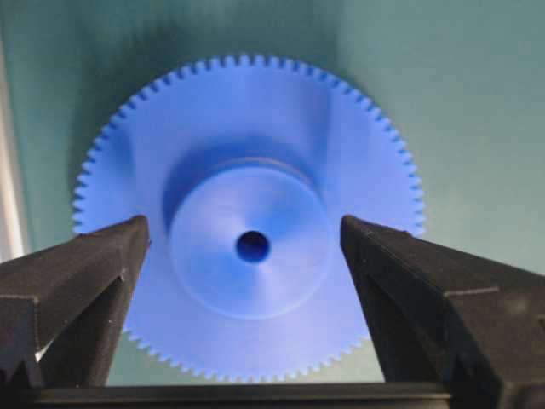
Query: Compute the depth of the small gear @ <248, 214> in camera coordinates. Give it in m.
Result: 0.188 m.
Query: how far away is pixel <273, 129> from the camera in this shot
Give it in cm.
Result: 19.3 cm.
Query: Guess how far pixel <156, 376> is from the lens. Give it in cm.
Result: 22.8 cm.
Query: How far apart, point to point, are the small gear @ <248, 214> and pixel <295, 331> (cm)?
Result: 6.0 cm.
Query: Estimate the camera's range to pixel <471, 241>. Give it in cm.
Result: 21.8 cm.
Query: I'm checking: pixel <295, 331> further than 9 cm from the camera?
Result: Yes.
